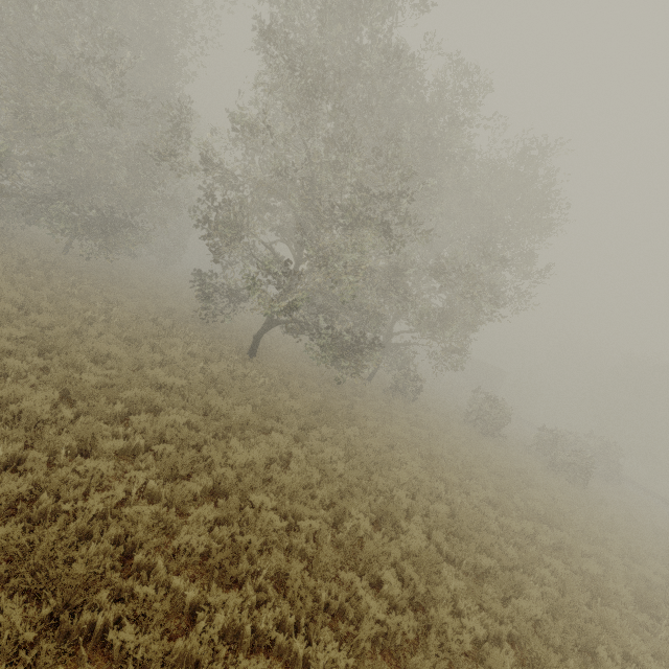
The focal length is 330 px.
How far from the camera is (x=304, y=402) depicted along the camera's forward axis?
42.9ft

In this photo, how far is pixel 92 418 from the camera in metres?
7.27

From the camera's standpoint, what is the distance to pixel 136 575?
4.64 meters

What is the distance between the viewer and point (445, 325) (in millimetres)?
19375

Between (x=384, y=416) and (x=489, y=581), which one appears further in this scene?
(x=384, y=416)

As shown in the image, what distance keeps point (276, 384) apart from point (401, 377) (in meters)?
10.7

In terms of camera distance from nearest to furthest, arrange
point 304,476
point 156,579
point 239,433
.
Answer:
point 156,579 < point 304,476 < point 239,433

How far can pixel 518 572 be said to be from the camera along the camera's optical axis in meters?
8.59

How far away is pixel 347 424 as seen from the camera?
14.3m

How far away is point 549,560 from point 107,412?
12.1m

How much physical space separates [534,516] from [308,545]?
32.7 feet

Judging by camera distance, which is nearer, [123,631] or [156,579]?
[123,631]

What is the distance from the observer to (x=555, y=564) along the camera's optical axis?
360 inches

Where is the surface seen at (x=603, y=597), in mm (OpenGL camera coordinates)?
(7167, -7000, -8906)

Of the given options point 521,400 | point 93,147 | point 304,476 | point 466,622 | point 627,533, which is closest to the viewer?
point 466,622

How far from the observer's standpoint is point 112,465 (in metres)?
5.94

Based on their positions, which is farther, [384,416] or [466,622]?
[384,416]

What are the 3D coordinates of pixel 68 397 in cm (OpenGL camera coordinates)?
(-651, -155, -818)

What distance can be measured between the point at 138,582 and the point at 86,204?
2251 centimetres

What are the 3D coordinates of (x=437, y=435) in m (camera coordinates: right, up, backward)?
(5.53, -5.42, -17.97)

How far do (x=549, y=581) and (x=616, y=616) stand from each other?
5.79ft

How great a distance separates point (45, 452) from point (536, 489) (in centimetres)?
1883

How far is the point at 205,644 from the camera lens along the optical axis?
418cm
